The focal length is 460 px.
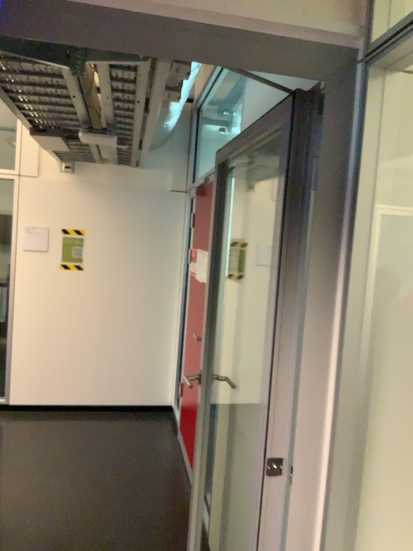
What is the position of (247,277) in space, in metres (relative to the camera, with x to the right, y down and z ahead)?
(0.19, 0.04, 2.09)

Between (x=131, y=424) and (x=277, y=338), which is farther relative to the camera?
(x=131, y=424)

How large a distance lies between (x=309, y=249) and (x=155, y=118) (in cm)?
154

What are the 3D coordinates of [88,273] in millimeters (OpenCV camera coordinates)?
(-1089, 36, 4293)

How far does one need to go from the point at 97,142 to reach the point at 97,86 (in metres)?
1.20

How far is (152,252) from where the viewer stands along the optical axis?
4379 millimetres

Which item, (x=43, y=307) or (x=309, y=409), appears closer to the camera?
(x=309, y=409)

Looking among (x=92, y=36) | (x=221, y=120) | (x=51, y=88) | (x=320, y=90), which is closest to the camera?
(x=92, y=36)

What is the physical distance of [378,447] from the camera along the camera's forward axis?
49.5 inches

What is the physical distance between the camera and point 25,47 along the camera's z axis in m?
1.43

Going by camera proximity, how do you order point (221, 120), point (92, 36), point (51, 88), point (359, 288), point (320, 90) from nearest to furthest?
point (92, 36), point (359, 288), point (320, 90), point (51, 88), point (221, 120)

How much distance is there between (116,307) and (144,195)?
108 cm

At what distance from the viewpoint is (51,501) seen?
9.34 feet

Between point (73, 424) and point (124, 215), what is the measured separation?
1.92 metres

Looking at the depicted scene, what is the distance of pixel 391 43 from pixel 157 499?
2.85m

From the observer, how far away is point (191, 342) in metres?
3.89

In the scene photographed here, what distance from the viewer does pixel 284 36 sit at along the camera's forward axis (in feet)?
3.64

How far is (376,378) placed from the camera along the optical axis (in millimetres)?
1249

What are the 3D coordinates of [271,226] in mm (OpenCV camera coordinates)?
(279, -185, 1977)

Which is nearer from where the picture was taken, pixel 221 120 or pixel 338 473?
pixel 338 473

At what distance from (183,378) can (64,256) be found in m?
1.56

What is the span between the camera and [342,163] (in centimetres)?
116

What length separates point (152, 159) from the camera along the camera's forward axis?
438 cm
